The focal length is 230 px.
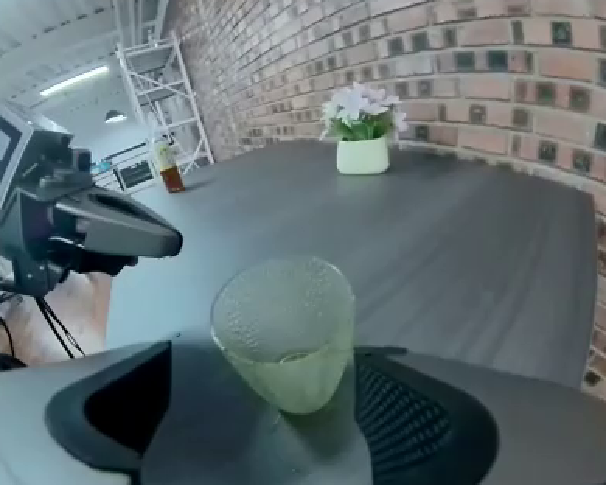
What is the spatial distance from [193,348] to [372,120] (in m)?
0.522

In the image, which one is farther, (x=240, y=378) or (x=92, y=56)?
(x=92, y=56)

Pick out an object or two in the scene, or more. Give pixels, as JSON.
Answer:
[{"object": "cup", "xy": [291, 334]}]

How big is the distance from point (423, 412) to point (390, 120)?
551 millimetres

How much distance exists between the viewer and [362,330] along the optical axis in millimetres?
208

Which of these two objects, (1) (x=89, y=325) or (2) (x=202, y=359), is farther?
(1) (x=89, y=325)

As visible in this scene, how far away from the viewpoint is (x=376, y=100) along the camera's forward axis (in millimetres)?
458

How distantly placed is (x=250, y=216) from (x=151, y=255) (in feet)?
0.942

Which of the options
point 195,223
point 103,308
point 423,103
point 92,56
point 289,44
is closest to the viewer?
point 195,223

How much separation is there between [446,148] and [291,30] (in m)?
0.731

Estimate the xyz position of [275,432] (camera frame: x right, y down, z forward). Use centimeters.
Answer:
(-1.4, 13.7, 14.2)

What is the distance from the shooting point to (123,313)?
0.253m

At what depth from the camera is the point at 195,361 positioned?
195mm

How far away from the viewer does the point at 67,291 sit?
1.730 m

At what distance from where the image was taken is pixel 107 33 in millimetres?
1744

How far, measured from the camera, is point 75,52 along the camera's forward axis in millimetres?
1816

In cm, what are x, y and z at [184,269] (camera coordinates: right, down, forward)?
(-17.8, 4.3, 32.4)

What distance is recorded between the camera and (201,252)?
35.8 centimetres
